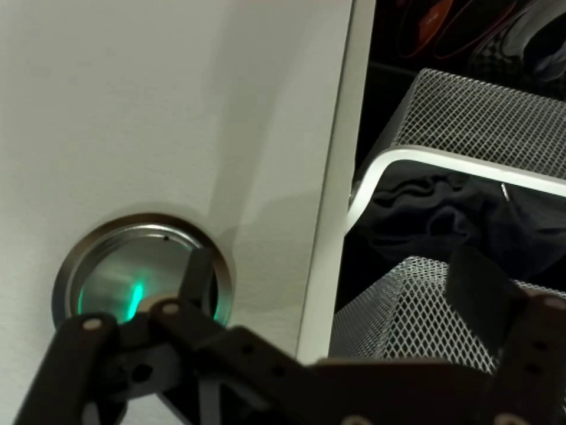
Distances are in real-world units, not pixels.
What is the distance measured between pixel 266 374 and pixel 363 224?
362mm

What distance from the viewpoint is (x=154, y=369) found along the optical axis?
113 millimetres

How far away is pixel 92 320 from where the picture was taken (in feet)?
0.344

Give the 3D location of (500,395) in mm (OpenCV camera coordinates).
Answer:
(37, 32, 78)

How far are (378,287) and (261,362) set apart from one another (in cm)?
31.3

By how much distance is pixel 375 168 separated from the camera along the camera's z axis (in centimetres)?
34.3

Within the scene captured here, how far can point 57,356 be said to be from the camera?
0.092 metres

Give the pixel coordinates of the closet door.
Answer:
(118,141)

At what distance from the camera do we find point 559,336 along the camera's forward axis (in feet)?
0.328

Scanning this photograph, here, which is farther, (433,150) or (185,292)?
(433,150)

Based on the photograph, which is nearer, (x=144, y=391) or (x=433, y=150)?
(x=144, y=391)

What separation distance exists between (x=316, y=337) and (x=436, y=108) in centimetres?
23.1

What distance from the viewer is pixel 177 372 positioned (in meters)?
0.115

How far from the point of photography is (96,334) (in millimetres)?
99

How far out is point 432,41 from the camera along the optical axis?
2.178 ft

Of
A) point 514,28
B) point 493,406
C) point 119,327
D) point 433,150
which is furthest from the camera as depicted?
point 514,28

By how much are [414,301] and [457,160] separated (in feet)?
0.359

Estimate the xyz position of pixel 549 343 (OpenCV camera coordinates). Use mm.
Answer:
(57, 28, 97)
